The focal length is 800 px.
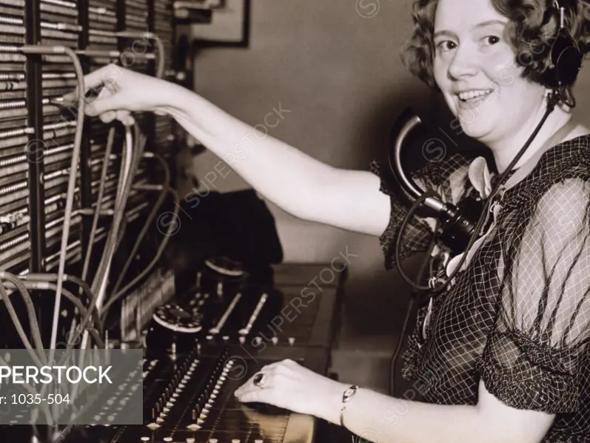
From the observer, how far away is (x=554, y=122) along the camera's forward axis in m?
1.37

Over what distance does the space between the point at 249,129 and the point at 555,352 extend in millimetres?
699

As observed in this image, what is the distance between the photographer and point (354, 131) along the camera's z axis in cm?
251

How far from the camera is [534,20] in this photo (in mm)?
1326

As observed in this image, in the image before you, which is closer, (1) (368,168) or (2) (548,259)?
(2) (548,259)

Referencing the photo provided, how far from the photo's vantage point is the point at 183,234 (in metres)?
2.39

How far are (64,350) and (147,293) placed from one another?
1.88 ft

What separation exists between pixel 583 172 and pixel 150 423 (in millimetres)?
744

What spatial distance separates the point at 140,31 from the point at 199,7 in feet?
1.45

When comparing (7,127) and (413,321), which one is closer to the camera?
(7,127)

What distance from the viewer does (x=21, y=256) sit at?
126 cm

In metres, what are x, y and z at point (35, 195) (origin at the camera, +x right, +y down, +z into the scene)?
(-0.42, -0.04, 1.30)

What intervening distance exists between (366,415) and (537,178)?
17.8 inches

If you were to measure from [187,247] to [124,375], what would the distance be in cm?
97

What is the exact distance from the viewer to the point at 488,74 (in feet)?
4.51

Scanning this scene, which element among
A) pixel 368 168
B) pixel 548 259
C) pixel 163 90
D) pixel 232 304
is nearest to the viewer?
pixel 548 259

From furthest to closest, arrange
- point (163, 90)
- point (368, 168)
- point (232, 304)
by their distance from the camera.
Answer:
point (368, 168) > point (232, 304) > point (163, 90)

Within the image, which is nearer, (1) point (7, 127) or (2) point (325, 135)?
(1) point (7, 127)

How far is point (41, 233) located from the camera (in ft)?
4.31

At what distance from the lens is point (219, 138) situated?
1.51m

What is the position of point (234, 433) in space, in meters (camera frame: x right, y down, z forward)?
(-0.09, 0.31, 1.19)

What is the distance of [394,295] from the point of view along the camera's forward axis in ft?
8.57

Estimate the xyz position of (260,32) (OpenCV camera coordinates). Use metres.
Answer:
(-0.11, -0.58, 2.47)
